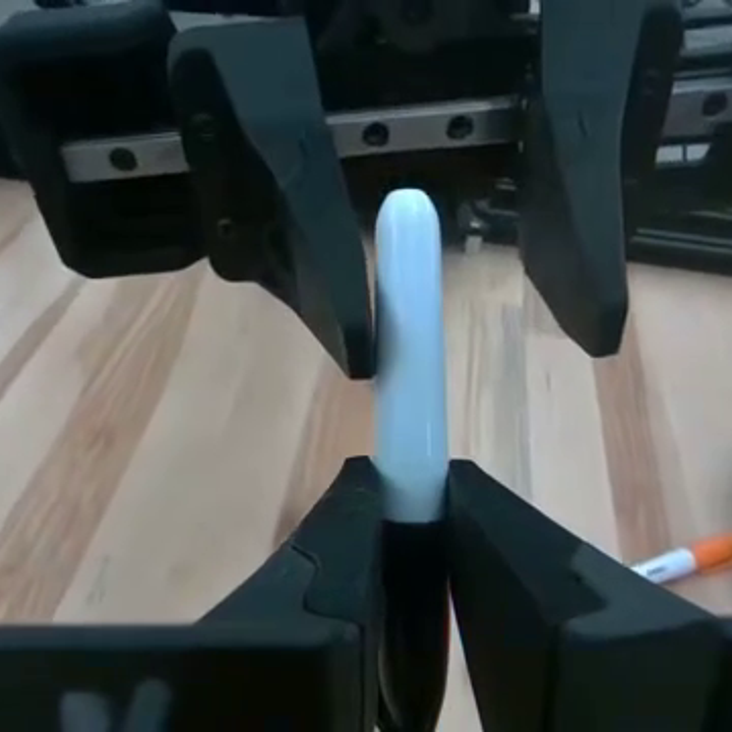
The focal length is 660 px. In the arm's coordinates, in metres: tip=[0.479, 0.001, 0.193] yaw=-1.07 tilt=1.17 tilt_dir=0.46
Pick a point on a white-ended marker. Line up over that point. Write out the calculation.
White-ended marker: pixel (405, 334)
Spot straight below the gripper: (411, 481)
Error right in the image ≈ -0.004 m
Error up in the image ≈ 0.012 m
Image right, in the arm's axes = (cos(yaw), sin(yaw)) = (cos(-1.07), sin(-1.07)) = (0.480, -0.877)
Image up, in the arm's axes = (-sin(yaw), cos(yaw)) = (0.877, 0.480)
Move = error right × image right + error up × image up = -0.004 × (0.480, -0.877) + 0.012 × (0.877, 0.480) = (0.009, 0.009) m
Goal = tip + move = (0.479, 0.001) + (0.009, 0.009) = (0.488, 0.010) m
Length of the move = √(0.009² + 0.009²) = 0.013 m
Lined up before the move (within 0.02 m)? 0.013 < 0.02, so yes
